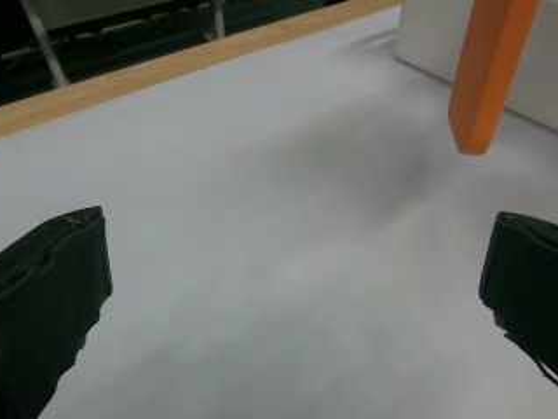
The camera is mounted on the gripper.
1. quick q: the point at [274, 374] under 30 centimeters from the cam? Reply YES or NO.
YES
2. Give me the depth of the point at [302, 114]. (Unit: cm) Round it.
Around 35 centimeters
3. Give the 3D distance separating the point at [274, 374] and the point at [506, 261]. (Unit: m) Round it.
Around 0.14 meters
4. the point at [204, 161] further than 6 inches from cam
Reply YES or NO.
YES
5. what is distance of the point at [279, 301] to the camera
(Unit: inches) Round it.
Around 9 inches
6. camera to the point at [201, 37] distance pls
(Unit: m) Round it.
Around 1.95 meters
